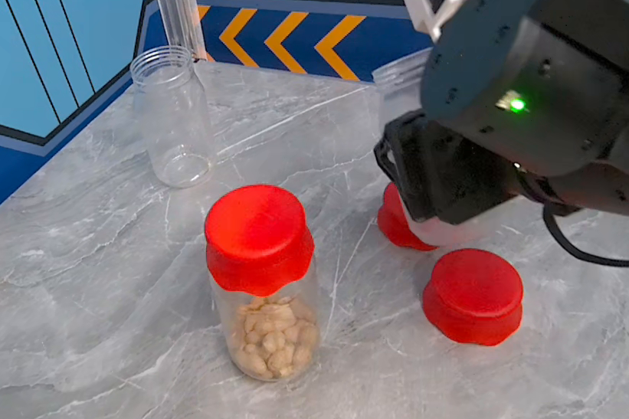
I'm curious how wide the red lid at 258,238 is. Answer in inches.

2.6 inches

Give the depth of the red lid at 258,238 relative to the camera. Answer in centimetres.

31.5 centimetres

